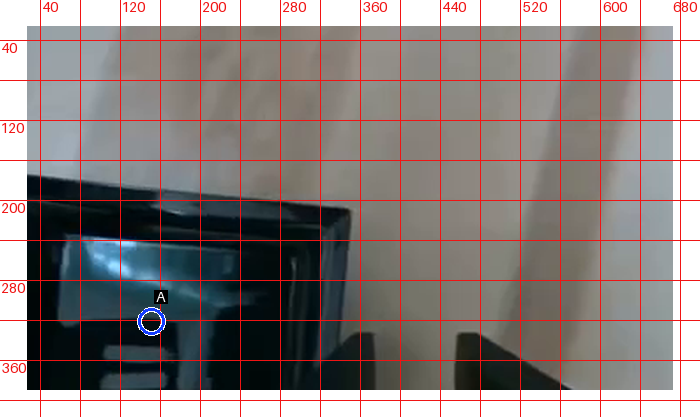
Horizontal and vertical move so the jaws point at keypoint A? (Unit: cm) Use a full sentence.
To line the gripper up with keypoint A, it should move 4.5 centimetres to the left and 1.4 centimetres up.

